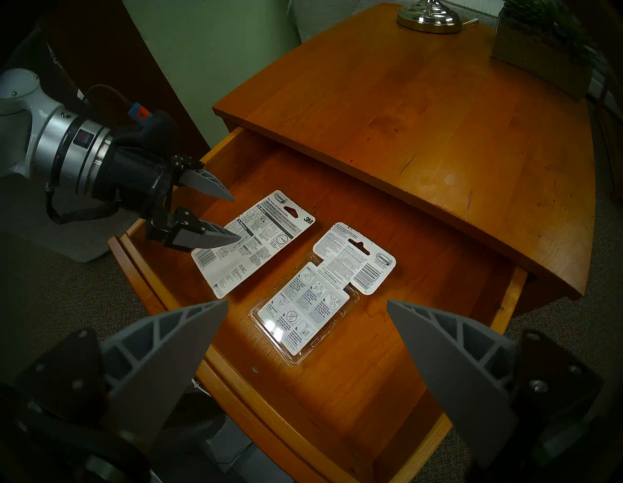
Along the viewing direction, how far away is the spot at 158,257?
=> 0.360 meters
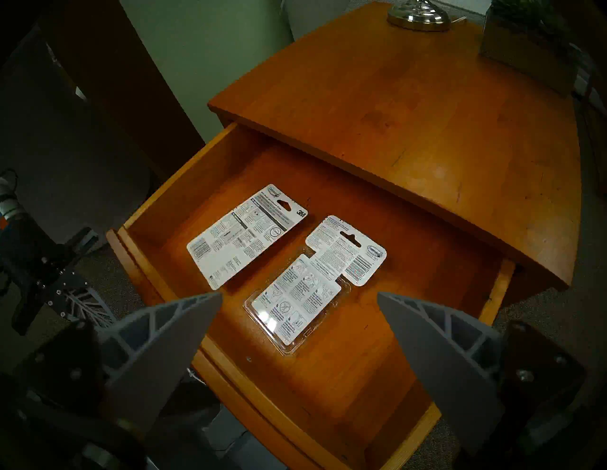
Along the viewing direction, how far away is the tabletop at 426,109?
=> 0.285 meters
